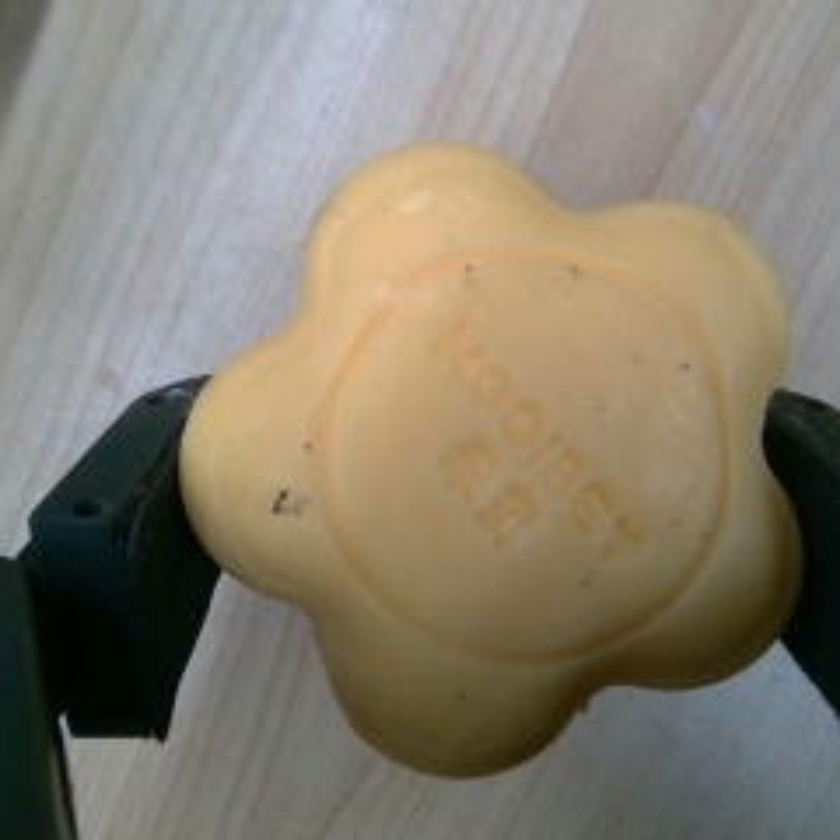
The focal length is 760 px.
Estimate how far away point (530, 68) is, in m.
0.115
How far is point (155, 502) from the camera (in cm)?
7.2
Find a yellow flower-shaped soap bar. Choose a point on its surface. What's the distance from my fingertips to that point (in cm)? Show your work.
Where the fingertips would meet: at (460, 470), depth ≈ 11.4 cm
Yellow flower-shaped soap bar: at (474, 474), depth ≈ 6.3 cm
Ahead = object depth − fingertip depth = 6.3 − 11.4 = -5.1 cm
Right of the fingertips ≈ -0.3 cm
Down from the fingertips ≈ -0.3 cm
Distance = √(ahead² + right² + down²) = √((-5.1)² + (-0.3)² + (-0.3)²) = 5.1 cm
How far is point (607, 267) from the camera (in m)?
0.066
